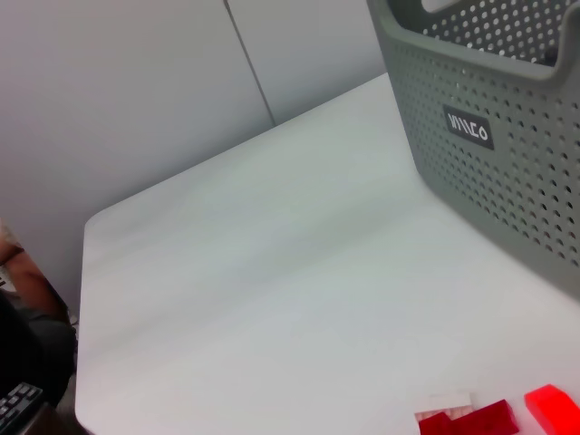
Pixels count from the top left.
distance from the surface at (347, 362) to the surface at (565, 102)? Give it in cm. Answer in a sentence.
A straight line from the surface at (347, 362) to the surface at (565, 102) would be 21.1 cm long.
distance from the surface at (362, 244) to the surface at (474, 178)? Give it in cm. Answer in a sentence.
A straight line from the surface at (362, 244) to the surface at (474, 178) would be 12.2 cm long.
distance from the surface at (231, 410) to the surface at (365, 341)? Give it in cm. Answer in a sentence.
A straight line from the surface at (231, 410) to the surface at (365, 341) would be 10.3 cm long.
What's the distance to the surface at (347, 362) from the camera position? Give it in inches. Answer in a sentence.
Measured from the camera, the surface at (347, 362) is 14.8 in away.
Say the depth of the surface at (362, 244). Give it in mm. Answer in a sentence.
In this image, the depth of the surface at (362, 244) is roughly 478 mm.
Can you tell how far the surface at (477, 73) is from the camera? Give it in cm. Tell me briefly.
The surface at (477, 73) sits 31.4 cm from the camera.
